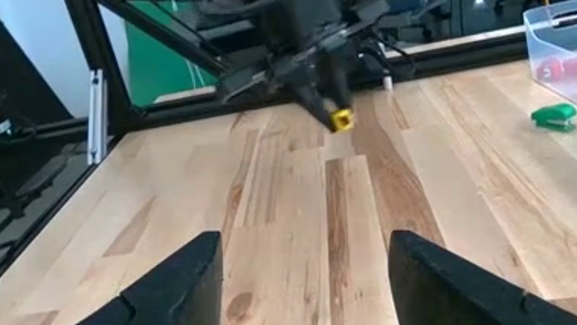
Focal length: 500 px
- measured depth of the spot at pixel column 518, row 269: 13.2 in
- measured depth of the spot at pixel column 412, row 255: 3.7 in
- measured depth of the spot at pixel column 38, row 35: 119.7 in
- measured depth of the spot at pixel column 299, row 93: 18.7 in
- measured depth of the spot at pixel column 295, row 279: 14.6 in
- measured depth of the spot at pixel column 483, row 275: 3.3 in
